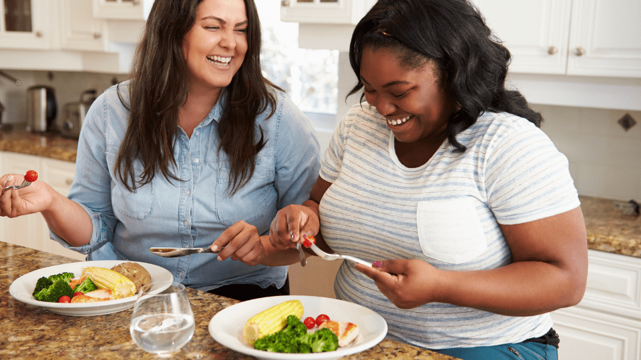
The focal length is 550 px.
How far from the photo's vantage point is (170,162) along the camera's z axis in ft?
4.89

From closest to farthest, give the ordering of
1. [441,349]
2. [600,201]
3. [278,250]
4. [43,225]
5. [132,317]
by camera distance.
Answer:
[132,317]
[441,349]
[278,250]
[600,201]
[43,225]

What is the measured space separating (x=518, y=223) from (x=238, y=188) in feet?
2.49

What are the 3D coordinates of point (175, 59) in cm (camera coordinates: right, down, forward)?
(-40, -33, 151)

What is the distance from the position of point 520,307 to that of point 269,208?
2.61 feet

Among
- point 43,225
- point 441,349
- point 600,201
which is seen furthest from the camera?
point 43,225

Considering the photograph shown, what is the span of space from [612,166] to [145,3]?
2.32 m

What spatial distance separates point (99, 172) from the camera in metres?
1.56

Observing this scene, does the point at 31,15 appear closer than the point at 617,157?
No

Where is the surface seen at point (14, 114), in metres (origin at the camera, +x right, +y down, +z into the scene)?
(-2.15, -0.46, 3.85)

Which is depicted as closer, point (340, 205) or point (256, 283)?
point (340, 205)

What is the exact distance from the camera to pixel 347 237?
1.25m

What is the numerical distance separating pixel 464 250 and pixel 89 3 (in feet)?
9.06

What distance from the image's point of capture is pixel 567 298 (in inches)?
39.7

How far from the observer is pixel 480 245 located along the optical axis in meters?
1.10

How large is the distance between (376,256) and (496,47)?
517mm

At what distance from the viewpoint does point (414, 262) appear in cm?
94

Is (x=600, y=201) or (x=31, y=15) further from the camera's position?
(x=31, y=15)

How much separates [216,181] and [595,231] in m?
1.27

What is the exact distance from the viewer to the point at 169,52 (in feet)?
4.89

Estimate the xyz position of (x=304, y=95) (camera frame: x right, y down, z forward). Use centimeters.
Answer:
(-9, -48, 308)

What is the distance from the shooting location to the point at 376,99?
3.77ft

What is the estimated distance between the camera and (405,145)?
1.26 m
